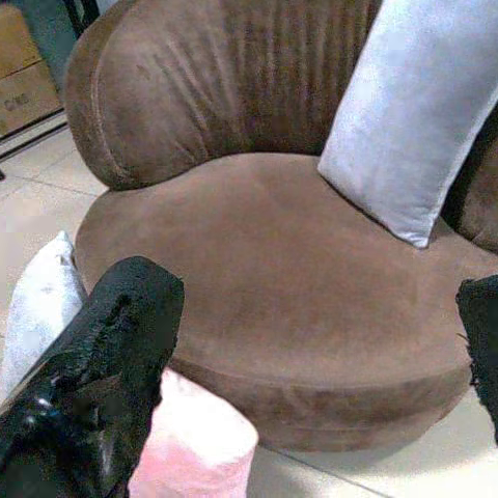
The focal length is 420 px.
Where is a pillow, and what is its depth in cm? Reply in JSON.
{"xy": [437, 62], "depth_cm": 54.6}
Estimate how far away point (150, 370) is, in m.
0.079
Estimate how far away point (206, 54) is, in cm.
81.8
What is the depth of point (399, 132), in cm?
60.1
